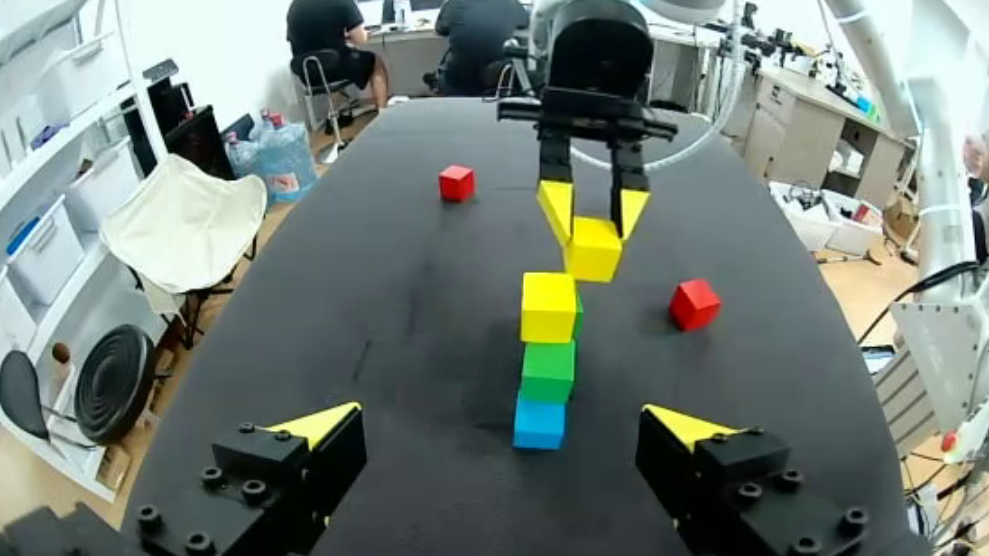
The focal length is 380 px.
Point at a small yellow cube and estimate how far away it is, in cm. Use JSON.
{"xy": [596, 246], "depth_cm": 22.6}
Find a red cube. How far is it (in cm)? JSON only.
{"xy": [695, 304], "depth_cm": 28.5}
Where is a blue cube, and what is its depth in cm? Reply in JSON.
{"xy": [540, 421], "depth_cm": 21.9}
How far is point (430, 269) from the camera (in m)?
0.36
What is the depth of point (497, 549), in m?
0.18
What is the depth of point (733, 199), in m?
0.46
